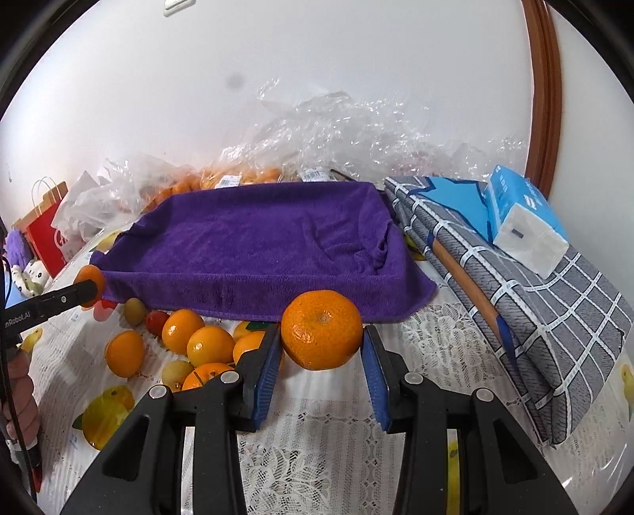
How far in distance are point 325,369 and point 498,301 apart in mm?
130

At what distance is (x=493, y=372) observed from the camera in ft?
0.44

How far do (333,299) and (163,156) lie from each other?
0.61 meters

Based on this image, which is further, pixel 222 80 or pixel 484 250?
pixel 222 80

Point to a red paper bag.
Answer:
[46, 234]

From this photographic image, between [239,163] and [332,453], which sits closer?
[332,453]

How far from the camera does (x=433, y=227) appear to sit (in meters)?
0.21

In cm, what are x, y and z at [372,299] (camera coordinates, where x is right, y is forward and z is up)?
(3.6, 17.0, -2.1)

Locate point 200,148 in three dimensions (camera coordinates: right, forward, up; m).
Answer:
(-0.274, 0.454, 0.275)

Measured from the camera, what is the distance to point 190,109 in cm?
39.8

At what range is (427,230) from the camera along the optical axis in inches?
8.84

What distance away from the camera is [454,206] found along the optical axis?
25.1cm

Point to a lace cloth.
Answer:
(317,456)

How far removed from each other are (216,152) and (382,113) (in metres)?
0.35

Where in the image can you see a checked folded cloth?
(535,301)

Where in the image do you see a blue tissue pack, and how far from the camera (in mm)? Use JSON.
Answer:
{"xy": [523, 222], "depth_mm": 174}

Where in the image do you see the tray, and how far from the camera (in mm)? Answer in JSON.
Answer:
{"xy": [254, 238], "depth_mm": 279}

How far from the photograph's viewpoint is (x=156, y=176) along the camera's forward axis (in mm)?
358

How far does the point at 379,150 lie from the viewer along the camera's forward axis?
1.265 ft

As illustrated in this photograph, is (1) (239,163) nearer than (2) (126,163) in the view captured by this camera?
No

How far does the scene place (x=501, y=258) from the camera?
0.579ft

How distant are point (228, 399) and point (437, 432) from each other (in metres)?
0.06
